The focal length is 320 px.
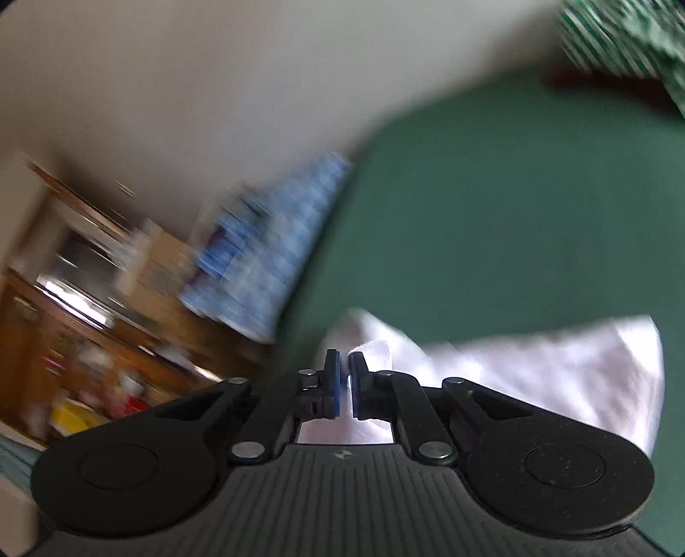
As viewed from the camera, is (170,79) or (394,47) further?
(170,79)

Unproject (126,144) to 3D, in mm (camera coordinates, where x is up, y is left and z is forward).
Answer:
(572, 911, 1006)

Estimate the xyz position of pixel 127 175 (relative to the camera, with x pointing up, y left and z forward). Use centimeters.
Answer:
(52.5, 108.4, 125.6)

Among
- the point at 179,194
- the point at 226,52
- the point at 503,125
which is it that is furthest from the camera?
the point at 179,194

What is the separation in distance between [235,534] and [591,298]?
11.27 inches

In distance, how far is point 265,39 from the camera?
520 millimetres

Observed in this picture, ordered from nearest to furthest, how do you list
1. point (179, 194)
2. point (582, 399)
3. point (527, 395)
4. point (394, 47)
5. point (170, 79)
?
point (582, 399)
point (527, 395)
point (394, 47)
point (170, 79)
point (179, 194)

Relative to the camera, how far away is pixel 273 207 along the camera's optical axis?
0.901 meters

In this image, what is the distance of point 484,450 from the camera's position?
54 millimetres

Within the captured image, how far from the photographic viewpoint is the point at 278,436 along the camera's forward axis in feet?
0.204

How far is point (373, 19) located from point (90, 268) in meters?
3.549

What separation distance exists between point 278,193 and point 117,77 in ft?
2.316

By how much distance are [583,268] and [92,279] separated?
3.731 m

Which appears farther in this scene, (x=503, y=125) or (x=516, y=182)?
(x=503, y=125)

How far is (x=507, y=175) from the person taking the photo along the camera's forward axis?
0.341 meters

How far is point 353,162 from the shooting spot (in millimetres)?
800

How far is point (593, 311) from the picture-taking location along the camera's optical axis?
0.202 metres

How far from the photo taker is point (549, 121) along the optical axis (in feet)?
1.056

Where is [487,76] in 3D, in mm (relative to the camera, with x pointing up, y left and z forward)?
(379, -268, 454)

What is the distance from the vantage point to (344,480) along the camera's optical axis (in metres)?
0.049

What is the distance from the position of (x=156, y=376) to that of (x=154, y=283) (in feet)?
3.682

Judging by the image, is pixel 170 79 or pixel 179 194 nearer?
pixel 170 79

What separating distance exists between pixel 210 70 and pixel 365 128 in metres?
0.432
